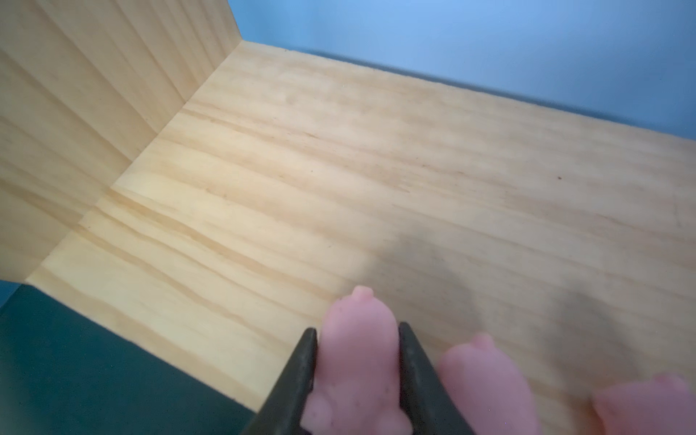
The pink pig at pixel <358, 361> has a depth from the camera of 7 centimeters.
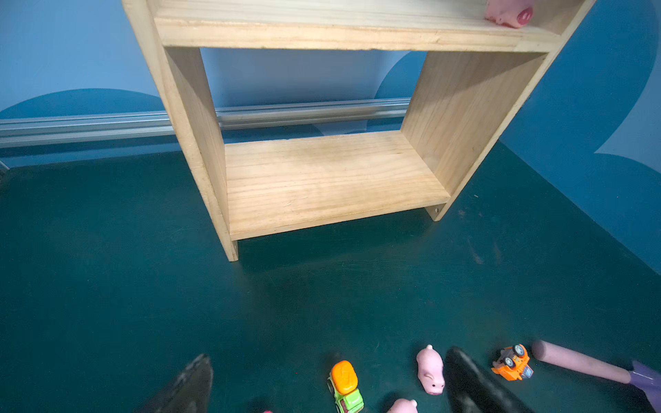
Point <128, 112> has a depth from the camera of 43 centimeters.
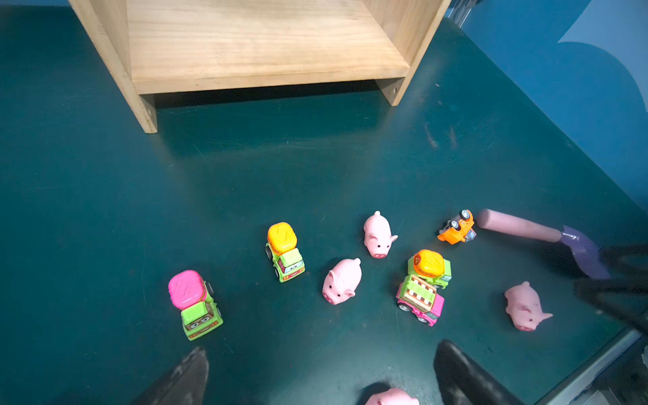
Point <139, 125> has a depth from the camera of 29 centimeters.
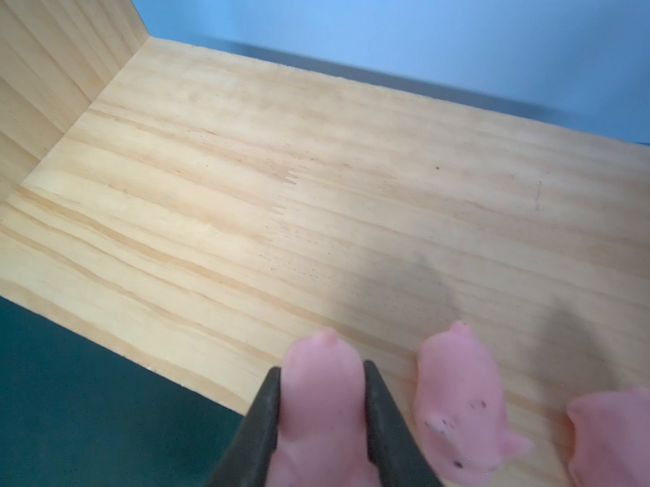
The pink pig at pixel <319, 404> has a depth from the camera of 8 centimeters.
